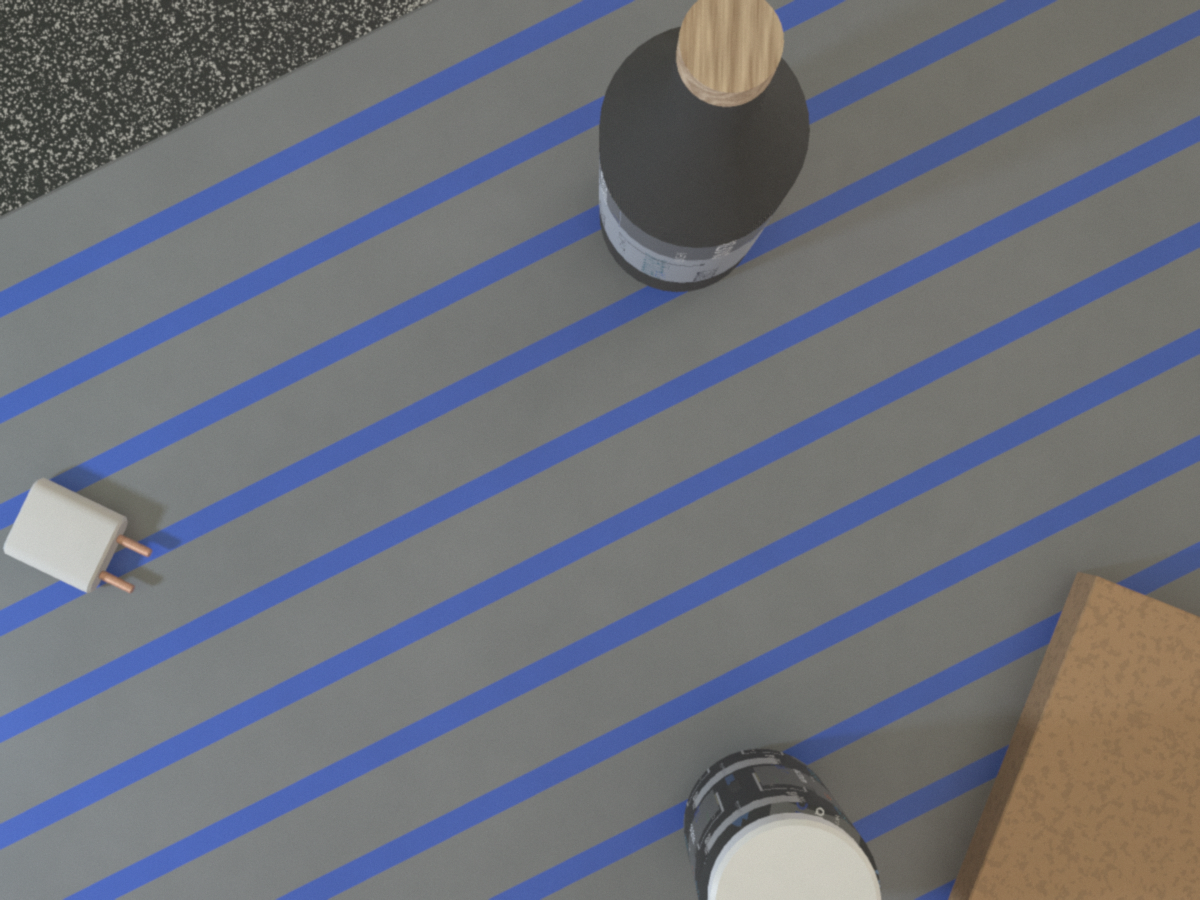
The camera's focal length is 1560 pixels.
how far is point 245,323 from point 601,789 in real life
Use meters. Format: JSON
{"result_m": 0.281}
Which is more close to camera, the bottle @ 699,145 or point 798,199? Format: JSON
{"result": "bottle @ 699,145"}
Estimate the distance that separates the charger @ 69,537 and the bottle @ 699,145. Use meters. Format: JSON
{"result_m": 0.384}
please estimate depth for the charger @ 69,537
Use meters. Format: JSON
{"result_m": 0.731}
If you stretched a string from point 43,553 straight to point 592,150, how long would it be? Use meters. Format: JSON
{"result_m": 0.322}
